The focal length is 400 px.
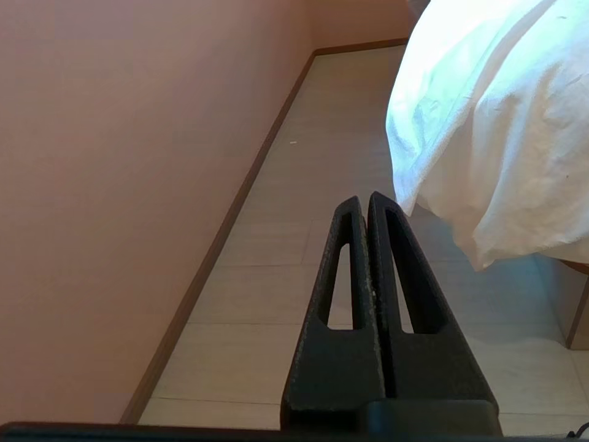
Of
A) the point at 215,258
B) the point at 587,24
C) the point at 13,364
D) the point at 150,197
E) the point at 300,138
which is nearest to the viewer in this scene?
the point at 587,24

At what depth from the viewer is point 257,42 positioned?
1733mm

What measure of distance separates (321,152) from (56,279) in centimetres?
111.5

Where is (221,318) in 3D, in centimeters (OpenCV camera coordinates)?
(-18.3, 24.9, 103.7)

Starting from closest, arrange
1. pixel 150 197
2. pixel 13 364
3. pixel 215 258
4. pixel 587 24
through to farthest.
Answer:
pixel 587 24, pixel 13 364, pixel 150 197, pixel 215 258

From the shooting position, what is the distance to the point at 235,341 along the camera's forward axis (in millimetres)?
970

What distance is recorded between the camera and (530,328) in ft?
2.57

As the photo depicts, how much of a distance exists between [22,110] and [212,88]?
2.290 feet

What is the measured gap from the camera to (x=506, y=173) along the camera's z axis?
42.6 cm

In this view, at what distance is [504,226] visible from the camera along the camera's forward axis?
1.505 ft

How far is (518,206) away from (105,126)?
0.79 m

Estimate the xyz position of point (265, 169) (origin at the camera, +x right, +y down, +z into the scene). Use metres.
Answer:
(-0.110, -0.208, 1.621)

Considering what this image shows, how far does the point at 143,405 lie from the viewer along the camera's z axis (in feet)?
2.92

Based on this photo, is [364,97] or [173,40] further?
[364,97]

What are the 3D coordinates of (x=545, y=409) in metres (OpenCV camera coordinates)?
(0.449, 0.339, 0.667)

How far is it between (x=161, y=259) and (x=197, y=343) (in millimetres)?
224

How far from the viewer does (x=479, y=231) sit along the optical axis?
47.9cm

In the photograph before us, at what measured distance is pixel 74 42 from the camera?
0.80 meters

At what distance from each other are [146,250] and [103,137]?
266 millimetres

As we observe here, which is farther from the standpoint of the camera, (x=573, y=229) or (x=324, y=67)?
(x=324, y=67)

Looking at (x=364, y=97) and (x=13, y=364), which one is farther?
(x=364, y=97)

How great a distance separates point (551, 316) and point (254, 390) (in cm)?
65.4

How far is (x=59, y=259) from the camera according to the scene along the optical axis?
73.1cm
